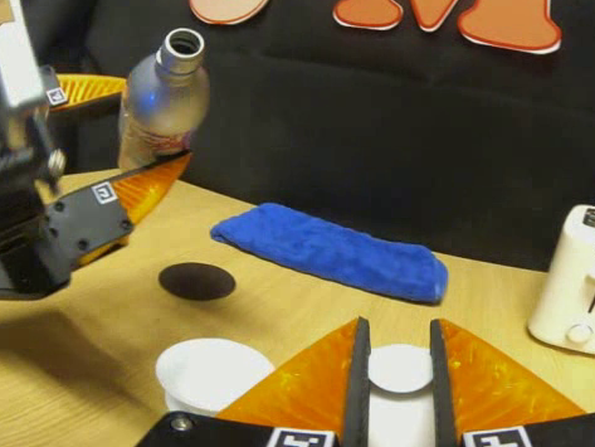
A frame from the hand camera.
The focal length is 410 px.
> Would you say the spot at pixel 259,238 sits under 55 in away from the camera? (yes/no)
Yes
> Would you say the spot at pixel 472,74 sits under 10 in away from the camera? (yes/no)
No
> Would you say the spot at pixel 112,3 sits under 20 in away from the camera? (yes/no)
No
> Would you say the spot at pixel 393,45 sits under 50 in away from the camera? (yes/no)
Yes
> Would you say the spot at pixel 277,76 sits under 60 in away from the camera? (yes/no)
Yes
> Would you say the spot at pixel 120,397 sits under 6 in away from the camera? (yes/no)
No
